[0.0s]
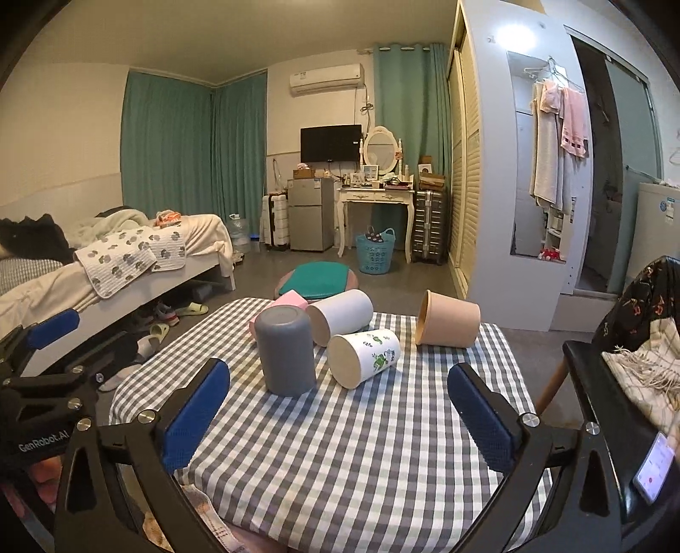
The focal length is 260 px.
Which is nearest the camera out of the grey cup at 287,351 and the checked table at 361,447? the checked table
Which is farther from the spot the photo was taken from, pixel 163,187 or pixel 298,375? pixel 163,187
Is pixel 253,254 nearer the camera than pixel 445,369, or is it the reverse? pixel 445,369
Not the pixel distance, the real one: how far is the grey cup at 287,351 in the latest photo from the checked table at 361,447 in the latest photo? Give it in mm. about 133 millimeters
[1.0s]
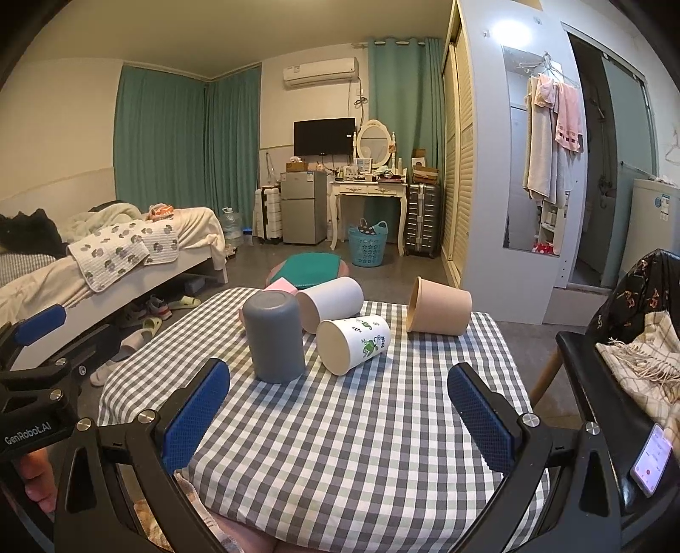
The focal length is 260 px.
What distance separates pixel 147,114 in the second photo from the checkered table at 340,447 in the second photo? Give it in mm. about 3679 millimeters
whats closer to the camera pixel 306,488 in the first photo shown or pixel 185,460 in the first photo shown pixel 185,460 in the first photo shown
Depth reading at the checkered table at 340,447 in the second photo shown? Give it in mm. about 218 millimeters
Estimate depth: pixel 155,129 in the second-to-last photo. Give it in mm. about 2173 millimeters
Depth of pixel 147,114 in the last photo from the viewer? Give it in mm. about 1995 millimeters
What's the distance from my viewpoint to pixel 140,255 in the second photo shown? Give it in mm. about 1050 millimeters
